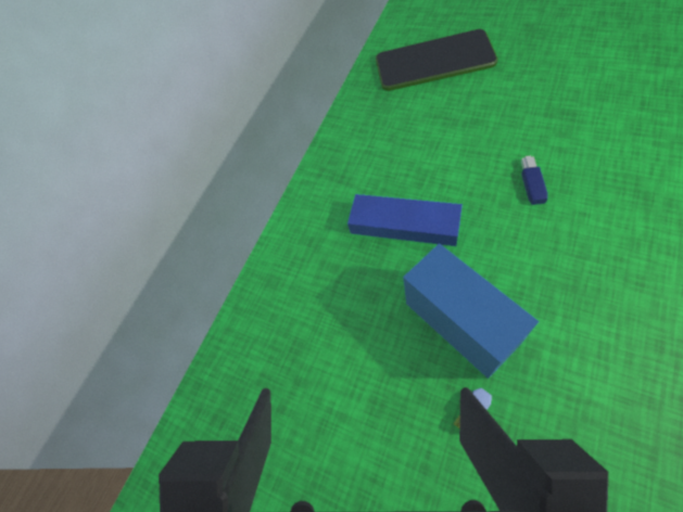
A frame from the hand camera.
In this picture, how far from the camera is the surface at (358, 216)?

It's 42.9 cm away.

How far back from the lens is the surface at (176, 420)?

Close to 38.9 cm.

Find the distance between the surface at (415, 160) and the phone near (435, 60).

It's about 15.8 cm.

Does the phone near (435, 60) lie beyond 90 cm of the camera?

nope

